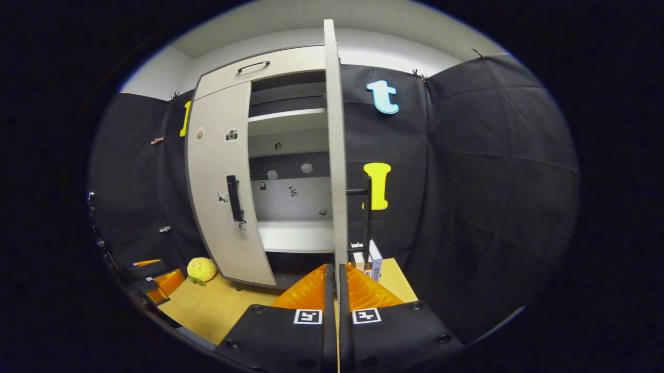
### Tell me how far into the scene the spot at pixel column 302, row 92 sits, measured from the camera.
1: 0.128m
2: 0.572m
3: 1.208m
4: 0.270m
2

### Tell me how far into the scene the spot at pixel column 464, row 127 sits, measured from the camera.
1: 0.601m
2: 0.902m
1

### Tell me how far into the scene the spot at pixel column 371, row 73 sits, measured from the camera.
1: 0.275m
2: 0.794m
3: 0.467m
2

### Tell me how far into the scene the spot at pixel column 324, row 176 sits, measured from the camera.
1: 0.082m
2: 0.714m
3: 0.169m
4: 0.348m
2

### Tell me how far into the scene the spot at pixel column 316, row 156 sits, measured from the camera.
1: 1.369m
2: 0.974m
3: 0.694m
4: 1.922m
3

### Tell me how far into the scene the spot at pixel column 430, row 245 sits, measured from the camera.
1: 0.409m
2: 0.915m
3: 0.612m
2

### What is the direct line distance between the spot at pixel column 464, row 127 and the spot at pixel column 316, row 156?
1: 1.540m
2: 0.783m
2

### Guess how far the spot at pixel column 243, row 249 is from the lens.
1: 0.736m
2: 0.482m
2

